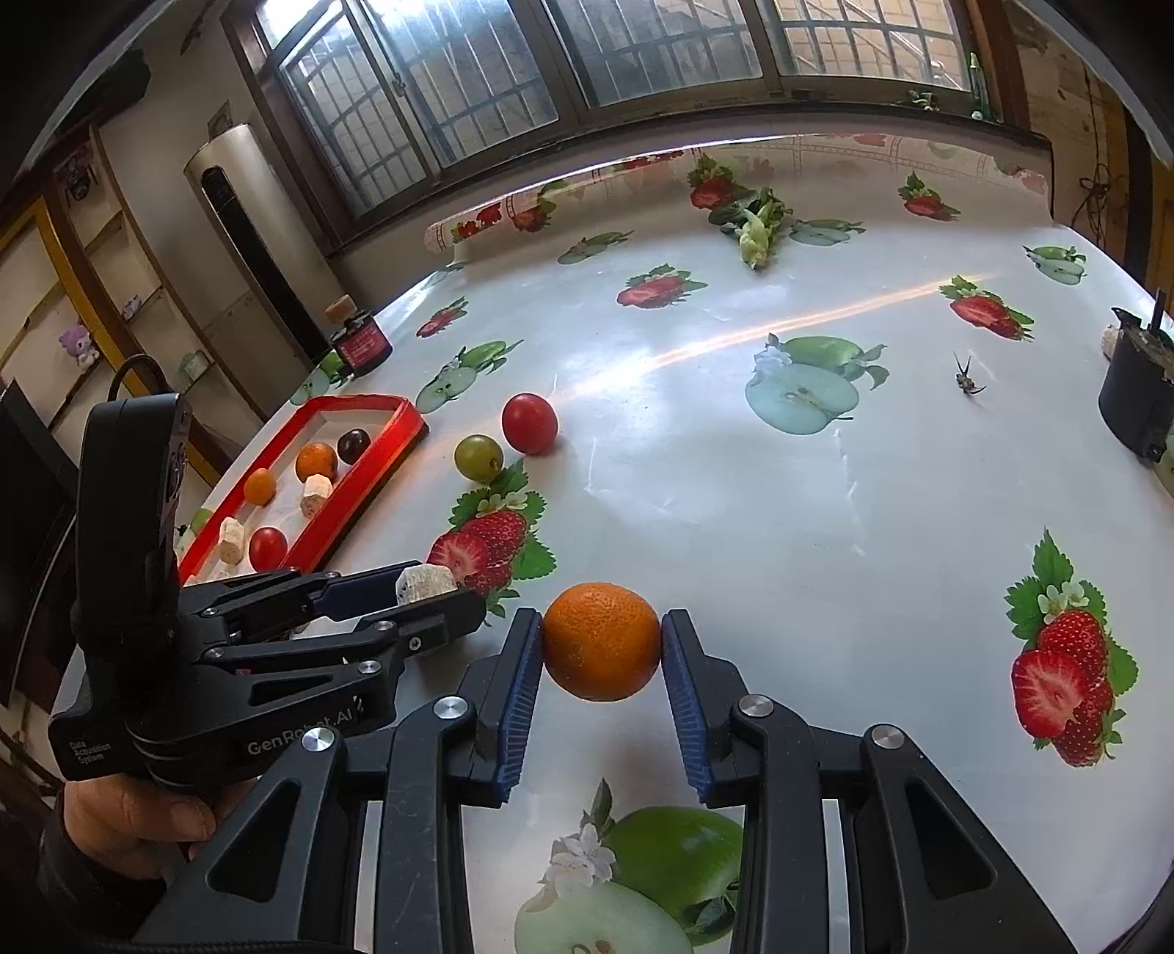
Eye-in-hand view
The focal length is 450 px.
> What gripper opening do I need for the red tomato at x=527, y=419 (cm)?
approx. 3.0cm
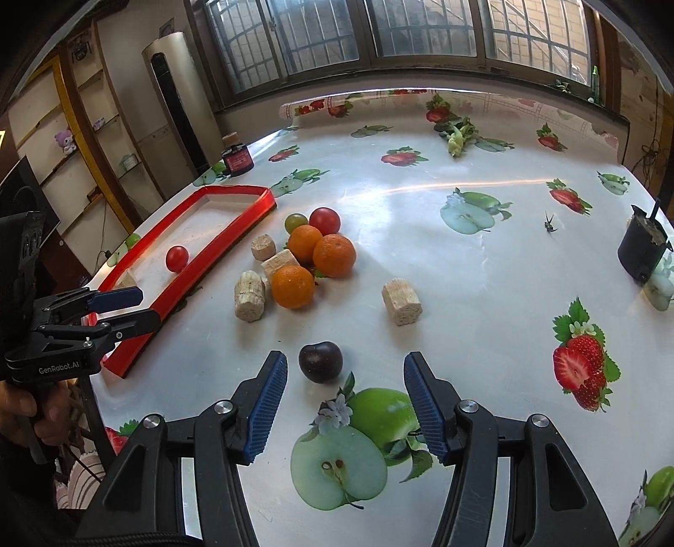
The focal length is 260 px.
> What gripper opening do I need for the beige block at x=401, y=301 (cm)?
approx. 2.3cm
